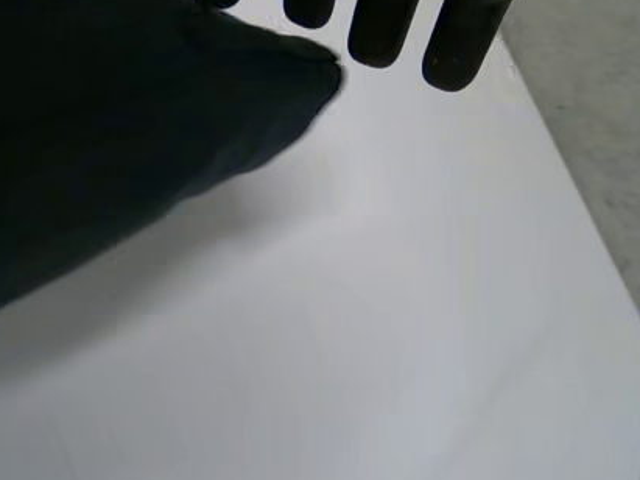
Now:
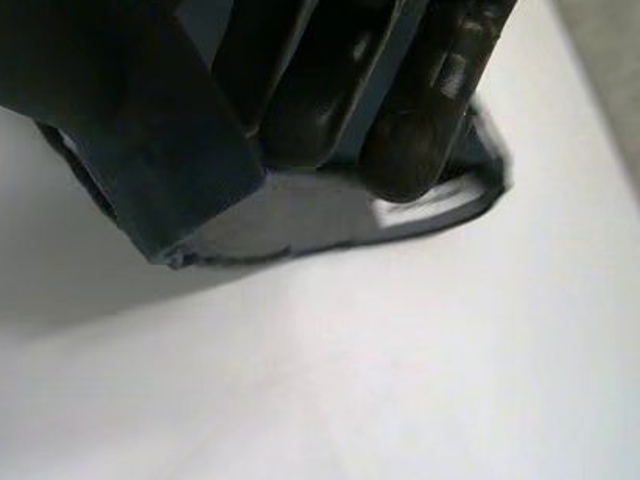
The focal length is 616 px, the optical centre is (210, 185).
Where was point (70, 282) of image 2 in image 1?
out of view
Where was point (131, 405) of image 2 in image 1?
out of view
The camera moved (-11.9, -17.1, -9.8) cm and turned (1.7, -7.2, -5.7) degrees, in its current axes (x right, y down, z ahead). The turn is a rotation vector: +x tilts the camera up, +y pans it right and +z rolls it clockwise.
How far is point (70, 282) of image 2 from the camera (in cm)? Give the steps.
Match in image 1: out of view, so can't triangulate
Depth by eye ≈ 23.0 cm
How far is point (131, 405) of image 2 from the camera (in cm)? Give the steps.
Match in image 1: out of view, so can't triangulate
Depth by eye ≈ 22.8 cm
